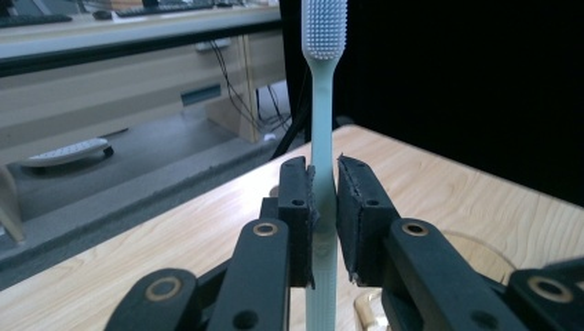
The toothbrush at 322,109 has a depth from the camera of 0.105 m.
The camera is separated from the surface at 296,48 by 1.343 m.
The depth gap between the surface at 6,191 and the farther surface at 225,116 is 0.616 m.
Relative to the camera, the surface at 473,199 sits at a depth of 0.408 m.
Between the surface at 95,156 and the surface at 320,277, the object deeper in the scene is the surface at 95,156.
